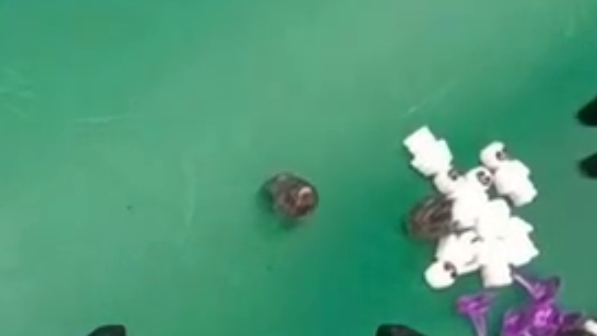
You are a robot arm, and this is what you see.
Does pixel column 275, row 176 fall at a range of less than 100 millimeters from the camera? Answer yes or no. No.
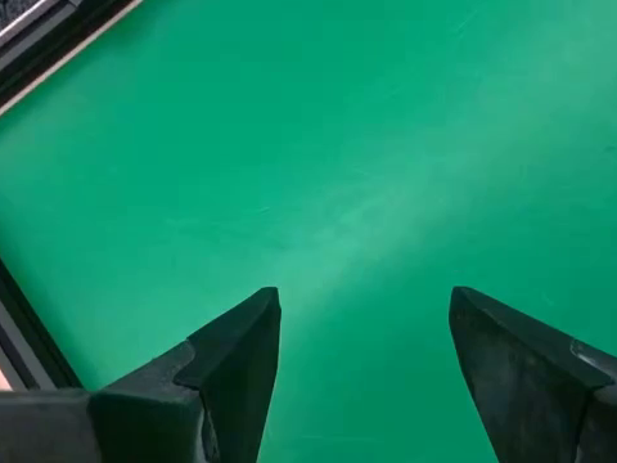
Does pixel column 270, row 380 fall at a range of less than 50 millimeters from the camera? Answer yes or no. No.
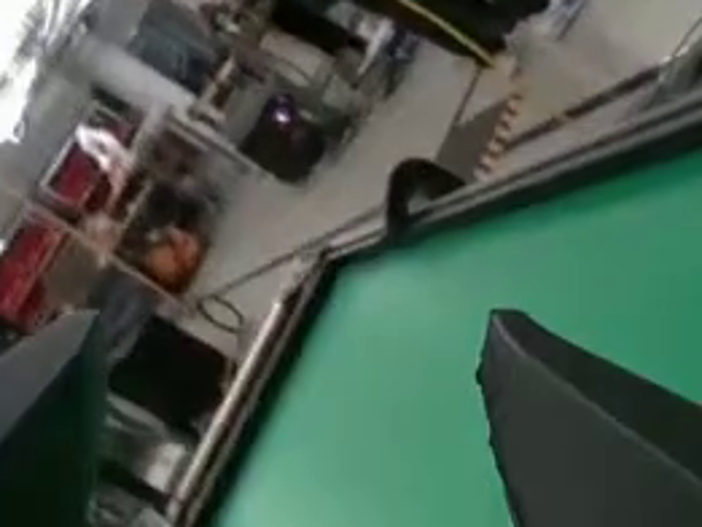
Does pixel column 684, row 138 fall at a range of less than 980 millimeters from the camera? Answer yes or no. Yes.
